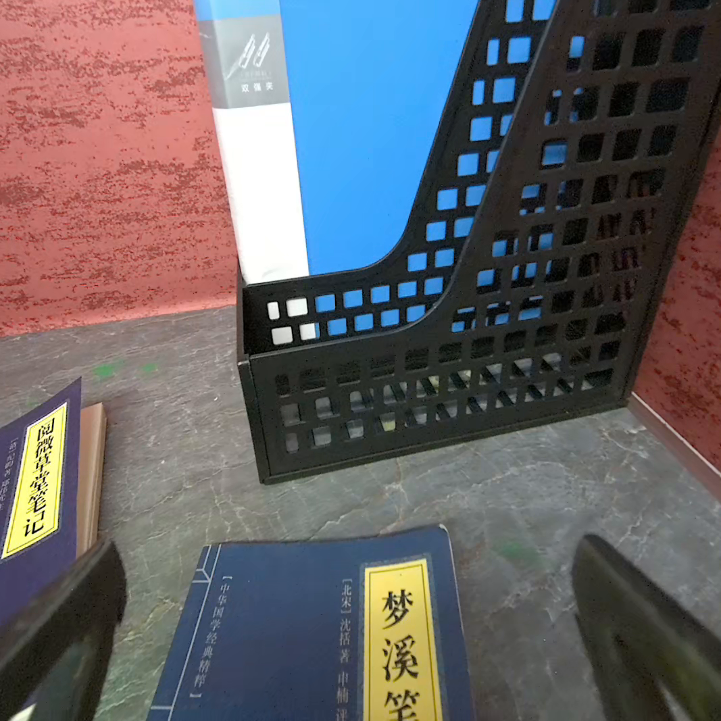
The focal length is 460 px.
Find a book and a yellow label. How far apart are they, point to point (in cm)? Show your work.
Book: at (321, 629), depth ≈ 20.5 cm
Yellow label: at (403, 688), depth ≈ 18.0 cm
Gap in the image plane ≈ 3.4 cm
Depth gap = 20.5 - 18.0 = 2.5 cm
Distance = √(gap in the image plane² + depth gap²) = √(3.4² + 2.5²) = 4.2 cm
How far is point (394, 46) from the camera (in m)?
0.266
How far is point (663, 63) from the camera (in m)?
0.218
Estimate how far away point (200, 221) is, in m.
0.464
